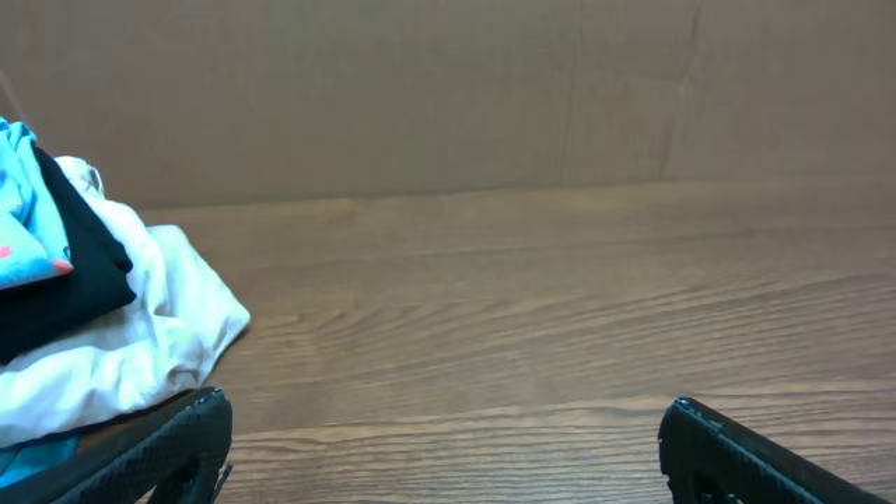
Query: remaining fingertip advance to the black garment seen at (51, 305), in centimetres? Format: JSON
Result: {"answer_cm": 14.4}
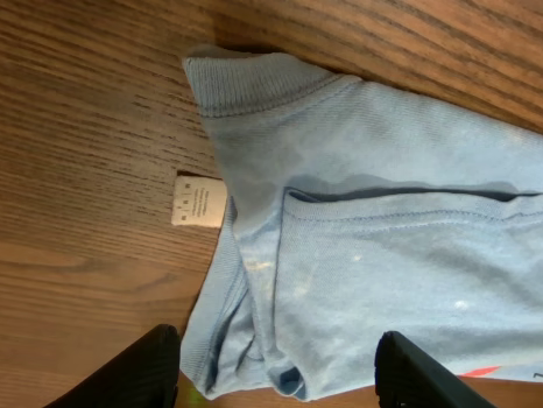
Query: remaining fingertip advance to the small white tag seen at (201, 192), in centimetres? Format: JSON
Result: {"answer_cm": 8.1}
